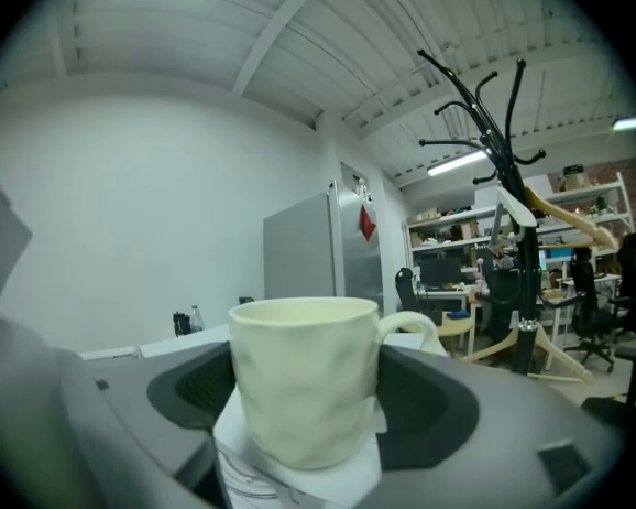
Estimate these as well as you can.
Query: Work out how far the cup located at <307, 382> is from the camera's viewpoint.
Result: 2 inches
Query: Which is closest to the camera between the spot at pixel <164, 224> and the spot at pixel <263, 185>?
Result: the spot at pixel <164, 224>
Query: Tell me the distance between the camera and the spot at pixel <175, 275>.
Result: 28 inches
